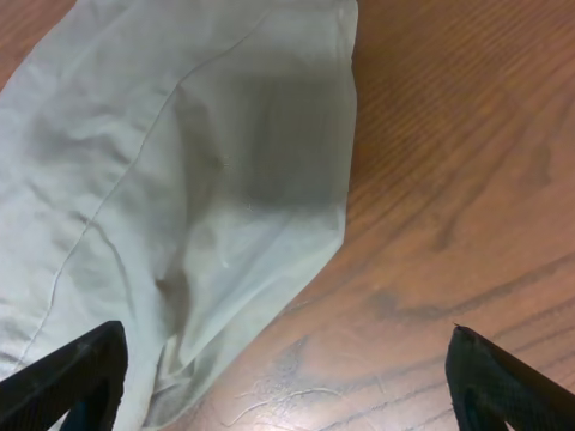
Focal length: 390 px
further back: the surface at <112, 354> or the surface at <382, 322> - The surface at <382, 322>
distance camera to the surface at <557, 26> - 9.7 in
range to the surface at <468, 104> - 9.7 in
depth of the surface at <304, 77> - 10.3 in
measured depth of the surface at <191, 137> - 10.4 in
